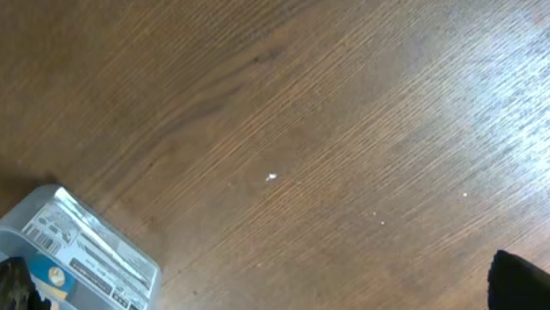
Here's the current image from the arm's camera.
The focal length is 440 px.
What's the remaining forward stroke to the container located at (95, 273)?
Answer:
0.134 m
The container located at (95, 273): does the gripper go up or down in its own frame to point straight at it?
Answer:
down
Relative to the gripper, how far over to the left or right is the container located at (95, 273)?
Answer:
left by 0.092 m
